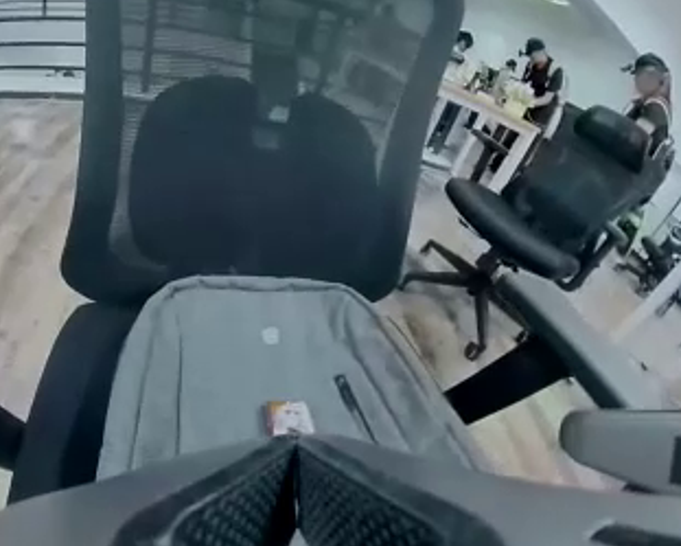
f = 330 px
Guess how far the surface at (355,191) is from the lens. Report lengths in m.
0.439
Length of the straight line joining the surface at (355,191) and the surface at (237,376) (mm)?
277
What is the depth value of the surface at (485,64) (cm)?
183.8
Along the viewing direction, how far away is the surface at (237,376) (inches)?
12.6
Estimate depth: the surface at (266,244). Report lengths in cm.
41.7
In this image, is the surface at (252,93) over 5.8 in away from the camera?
Yes.
